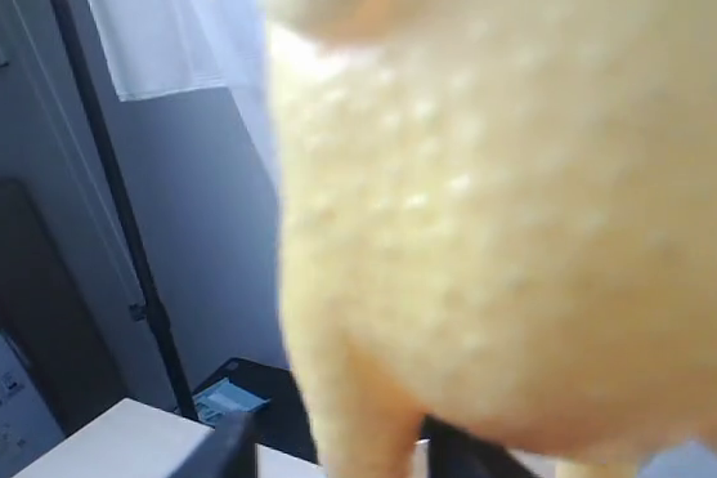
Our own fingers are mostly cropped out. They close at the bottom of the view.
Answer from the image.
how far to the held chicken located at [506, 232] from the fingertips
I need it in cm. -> 6.4
